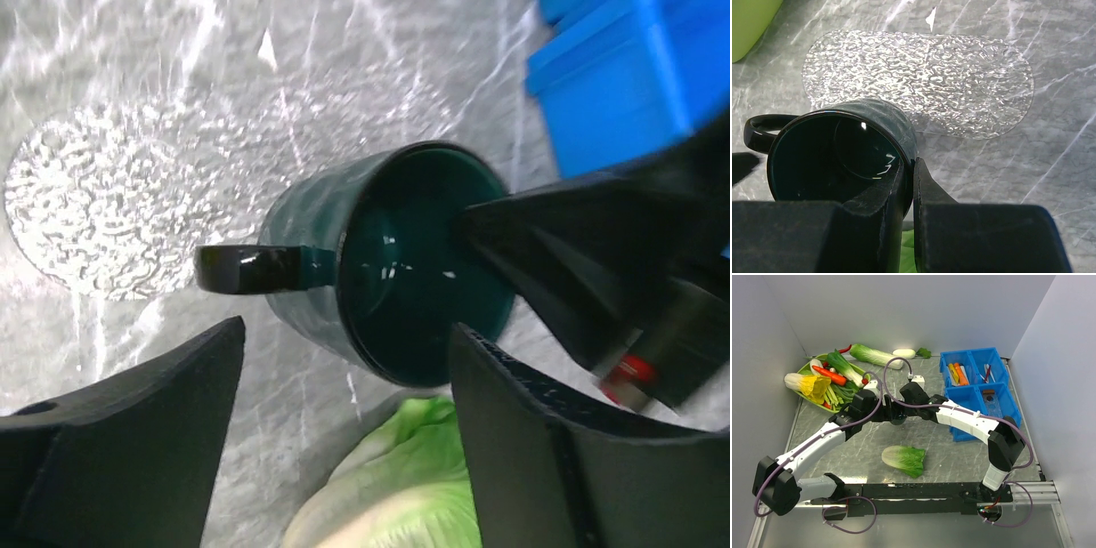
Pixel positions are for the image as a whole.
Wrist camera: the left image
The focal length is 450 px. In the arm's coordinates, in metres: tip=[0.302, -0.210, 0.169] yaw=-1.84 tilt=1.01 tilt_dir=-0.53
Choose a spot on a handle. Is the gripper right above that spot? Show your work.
Handle: at (257, 265)
Going straight down, the gripper lands at: (345, 330)
Error right in the picture: about -0.030 m
Error up in the picture: about 0.020 m
Picture right, in the arm's axes = (cos(yaw), sin(yaw)) = (cos(-1.84), sin(-1.84)) = (-0.266, -0.964)
Picture up, in the arm's axes = (-sin(yaw), cos(yaw)) = (0.964, -0.266)
Move = error right * picture right + error up * picture up = -0.030 * (-0.266, -0.964) + 0.020 * (0.964, -0.266) = (0.027, 0.024) m
New position = tip + move = (0.302, -0.210) + (0.027, 0.024) = (0.329, -0.186) m
Distance to move = sqrt(0.027^2 + 0.024^2) = 0.036 m
Lined up (within 0.02 m)? 0.036 >= 0.02, so no
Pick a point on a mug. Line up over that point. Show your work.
Mug: at (421, 274)
Going straight down, the gripper lands at: (345, 330)
Error right in the picture: about 0.054 m
Error up in the picture: about 0.024 m
Picture right, in the arm's axes = (cos(yaw), sin(yaw)) = (cos(-1.84), sin(-1.84)) = (-0.266, -0.964)
Picture up, in the arm's axes = (-sin(yaw), cos(yaw)) = (0.964, -0.266)
Move = error right * picture right + error up * picture up = 0.054 * (-0.266, -0.964) + 0.024 * (0.964, -0.266) = (0.009, -0.058) m
New position = tip + move = (0.302, -0.210) + (0.009, -0.058) = (0.311, -0.268) m
Distance to move = sqrt(0.009^2 + (-0.058)^2) = 0.059 m
Lined up before moving (within 0.02 m)? 0.059 >= 0.02, so no
